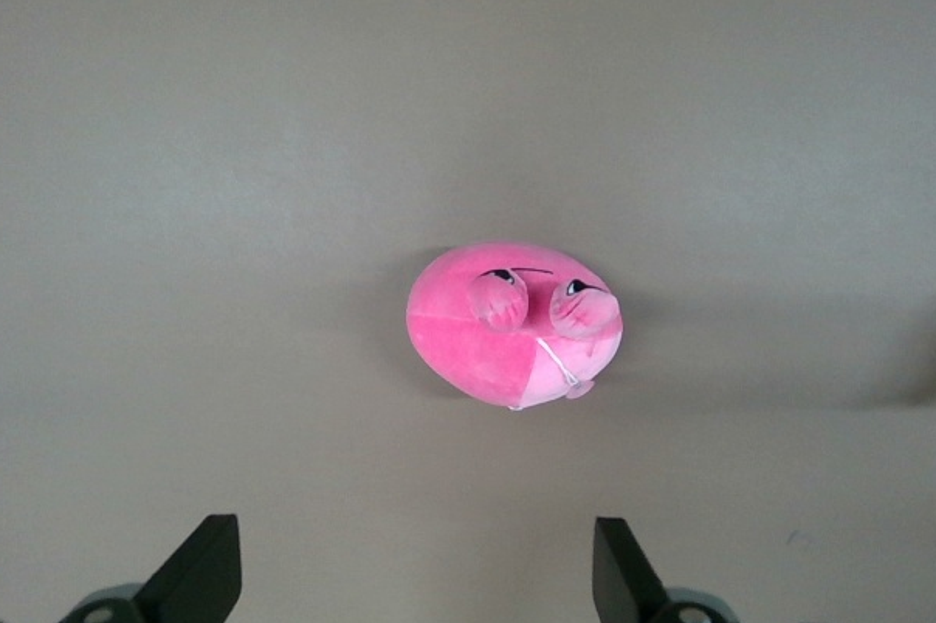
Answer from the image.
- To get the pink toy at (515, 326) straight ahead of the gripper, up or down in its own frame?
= up
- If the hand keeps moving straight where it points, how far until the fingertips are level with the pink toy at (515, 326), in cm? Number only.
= 27.0
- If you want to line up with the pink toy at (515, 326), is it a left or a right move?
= right
